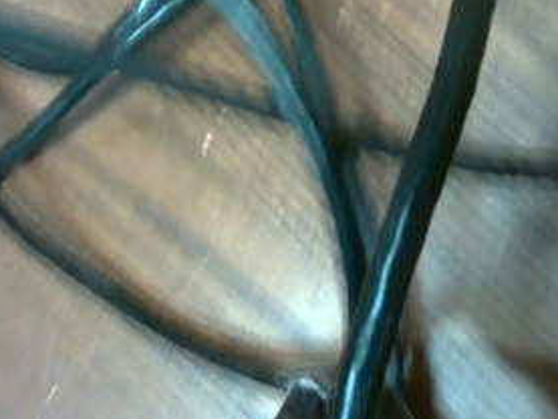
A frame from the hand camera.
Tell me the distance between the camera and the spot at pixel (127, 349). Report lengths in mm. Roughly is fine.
Approximately 165 mm

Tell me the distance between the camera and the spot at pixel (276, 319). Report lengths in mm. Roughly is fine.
Approximately 140 mm

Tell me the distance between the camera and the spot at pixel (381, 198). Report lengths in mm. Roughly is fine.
Approximately 125 mm

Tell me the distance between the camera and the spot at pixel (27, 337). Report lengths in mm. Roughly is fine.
Approximately 185 mm

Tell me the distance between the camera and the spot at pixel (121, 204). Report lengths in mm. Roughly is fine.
Approximately 163 mm

